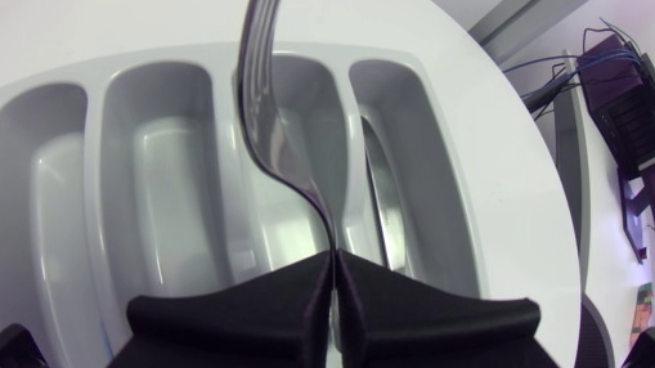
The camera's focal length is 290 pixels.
The spot at pixel 394,171 is how far from the camera?
A) 0.208m B) 0.295m
A) 0.208m
Estimate how far from the lens the spot at pixel 402,97 is.
A) 0.190m B) 0.354m
A) 0.190m
How far are the spot at pixel 394,171 and the spot at pixel 402,97 from each other?
A) 0.054m B) 0.031m
A) 0.054m
